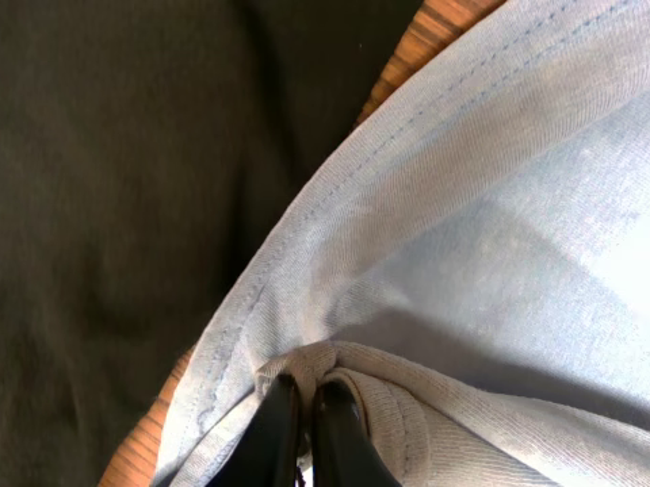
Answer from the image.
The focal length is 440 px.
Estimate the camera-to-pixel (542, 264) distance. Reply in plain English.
It's about 13.0 centimeters away.
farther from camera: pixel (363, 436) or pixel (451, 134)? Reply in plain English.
Looks like pixel (451, 134).
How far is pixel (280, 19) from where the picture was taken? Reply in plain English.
The depth is 11.7 centimeters.
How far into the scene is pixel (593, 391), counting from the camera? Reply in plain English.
Close to 13.8 centimeters.
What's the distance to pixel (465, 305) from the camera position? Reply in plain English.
Roughly 13.5 centimeters.
